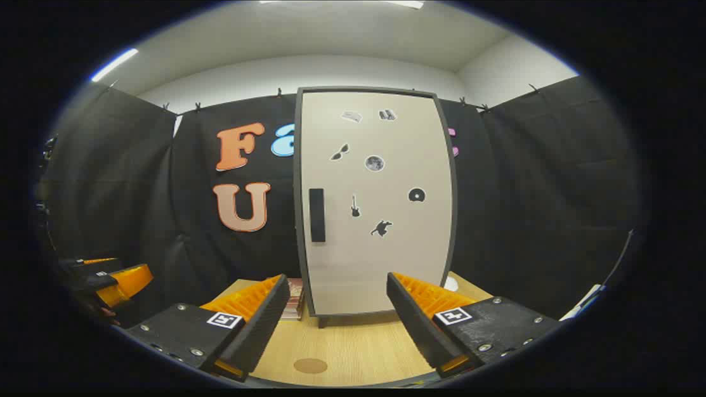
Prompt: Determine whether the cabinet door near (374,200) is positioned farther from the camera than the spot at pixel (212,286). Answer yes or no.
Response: no

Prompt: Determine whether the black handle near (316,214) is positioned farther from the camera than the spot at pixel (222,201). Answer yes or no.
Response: no

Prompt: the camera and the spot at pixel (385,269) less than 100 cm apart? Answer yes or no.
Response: yes

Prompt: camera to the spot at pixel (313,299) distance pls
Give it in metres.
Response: 0.490 m

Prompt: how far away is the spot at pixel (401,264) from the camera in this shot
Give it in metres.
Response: 0.497 m

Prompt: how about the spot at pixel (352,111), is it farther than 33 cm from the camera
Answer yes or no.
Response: yes

